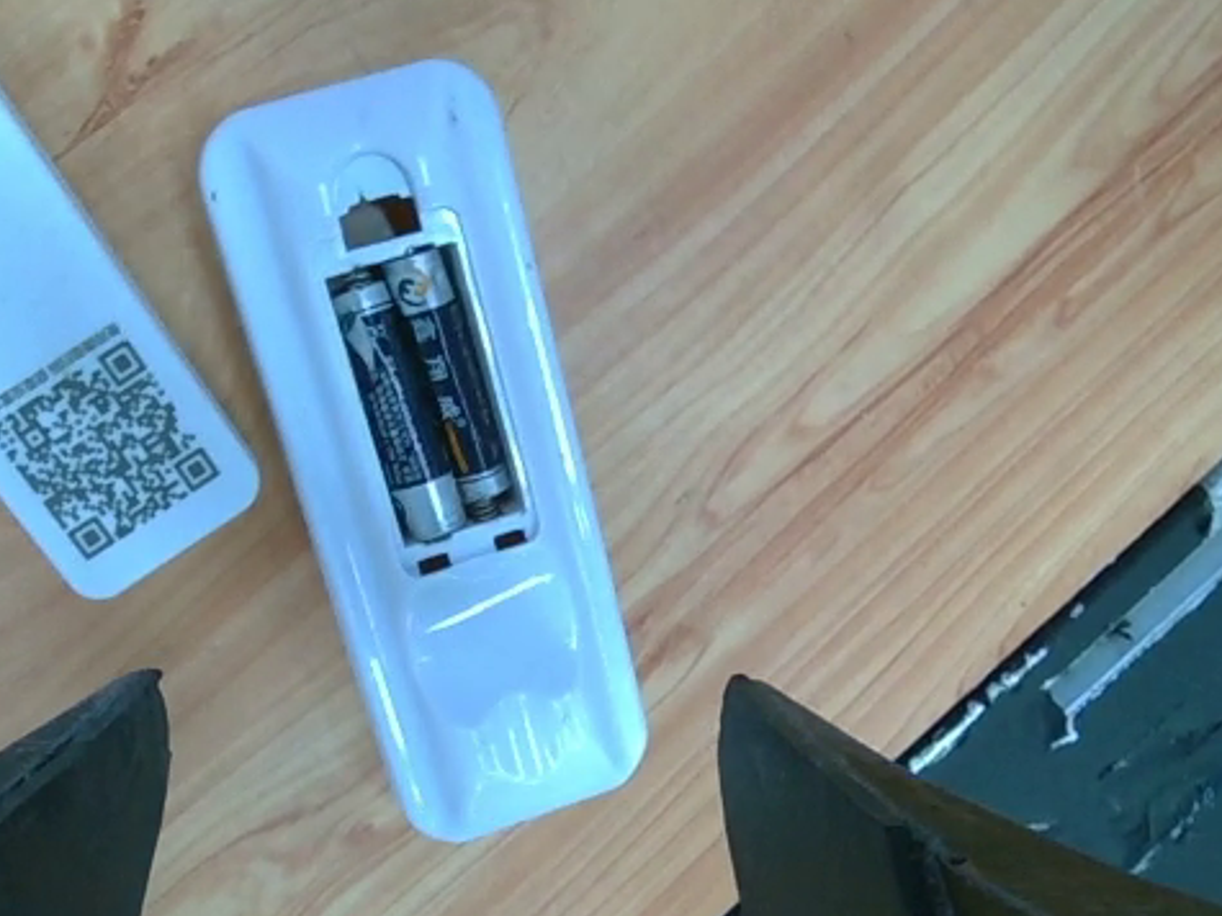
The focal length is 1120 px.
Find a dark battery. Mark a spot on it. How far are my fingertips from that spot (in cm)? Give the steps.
Where the fingertips would meet: at (441, 694), depth ≈ 14.9 cm
Dark battery: at (420, 281), depth ≈ 17.7 cm
Forward = object depth - fingertip depth = 17.7 - 14.9 = 2.8 cm
Right of the fingertips ≈ -0.4 cm
Down from the fingertips ≈ -6.2 cm
Straight-line distance = √(forward² + right² + down²) = √(2.8² + (-0.4)² + (-6.2)²) = 6.8 cm
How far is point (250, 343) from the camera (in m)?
0.181
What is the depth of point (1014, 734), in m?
0.245
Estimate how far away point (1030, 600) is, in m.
0.240
